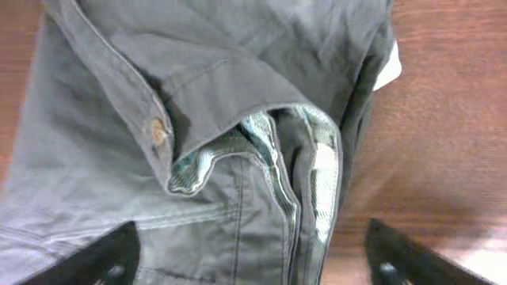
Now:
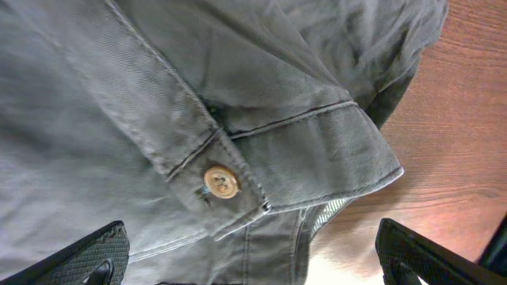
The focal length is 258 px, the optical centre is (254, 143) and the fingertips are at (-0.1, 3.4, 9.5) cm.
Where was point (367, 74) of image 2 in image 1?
[336, 69]
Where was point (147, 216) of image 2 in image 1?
[140, 189]
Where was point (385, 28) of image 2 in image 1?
[326, 25]
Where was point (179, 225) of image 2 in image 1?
[163, 201]
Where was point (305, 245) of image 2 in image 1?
[305, 255]
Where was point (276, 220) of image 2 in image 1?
[261, 214]
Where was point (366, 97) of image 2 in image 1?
[345, 91]
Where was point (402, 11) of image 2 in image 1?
[333, 8]
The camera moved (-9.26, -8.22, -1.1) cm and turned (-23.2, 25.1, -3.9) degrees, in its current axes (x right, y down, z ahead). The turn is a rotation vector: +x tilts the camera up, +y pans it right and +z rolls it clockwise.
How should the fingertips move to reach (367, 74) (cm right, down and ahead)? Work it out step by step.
Match in image 1: (336, 69)
Lens distortion: small
Corrected for the turn = (336, 69) rotated by (23.2, -25.1, 3.9) degrees = (233, -57)
Parallax in x = 233 - 367 = -134 px
Pixels from centre = 233 - 254 = -21 px
Depth = (focal length * move right - pixels from centre * move ahead) / parallax = (258 * (-9.26) - (-21) * (-1.1)) / (-134) = (-2389.08 - 23.1) / (-134) = -2412.18 / (-134) = 18.0 cm
Right of the camera = (x - centre x) * depth / focal length = (367 - 254) * 18.0 / 258 = 7.9 cm
Down from the camera = (y - centre y) * depth / focal length = (74 - 143) * 18.0 / 258 = -4.8 cm
From the fingertips = (right, down, depth) - fingertips = (7.9, -4.8, 18.0) - (-0.1, 3.4, 9.5) = (8.0, -8.2, 8.5) cm
Would closing now pinch that exact spot? no
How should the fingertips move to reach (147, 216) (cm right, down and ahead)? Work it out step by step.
Match in image 1: (140, 189)
Lens distortion: small
Corrected for the turn = (140, 189) rotated by (23.2, -25.1, 3.9) degrees = (-48, 62)
Parallax in x = -48 - 147 = -195 px
Pixels from centre = -48 - 254 = -302 px
Depth = (focal length * move right - pixels from centre * move ahead) / parallax = (258 * (-9.26) - (-302) * (-1.1)) / (-195) = (-2389.08 - 332.2) / (-195) = -2721.28 / (-195) = 14.0 cm
Right of the camera = (x - centre x) * depth / focal length = (147 - 254) * 14.0 / 258 = -5.8 cm
Down from the camera = (y - centre y) * depth / focal length = (216 - 143) * 14.0 / 258 = 4.0 cm
From the fingertips = (right, down, depth) - fingertips = (-5.8, 4.0, 14.0) - (-0.1, 3.4, 9.5) = (-5.7, 0.6, 4.5) cm
Would closing now pinch that exact spot? no
